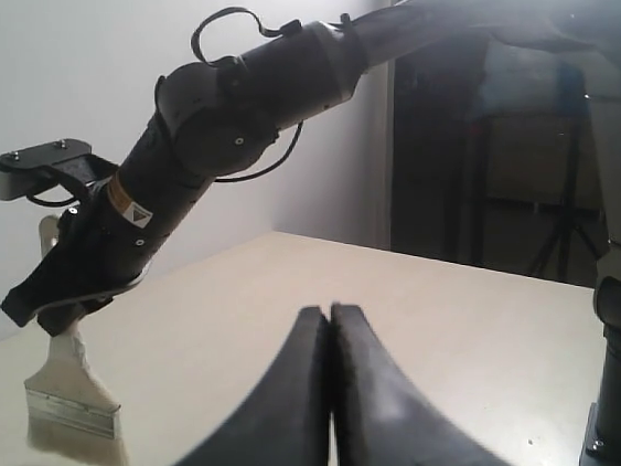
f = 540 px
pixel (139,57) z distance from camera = 85 cm
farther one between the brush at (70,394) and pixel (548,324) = Pixel (548,324)
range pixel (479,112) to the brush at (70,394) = 199 cm
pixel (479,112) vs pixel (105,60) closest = Pixel (105,60)
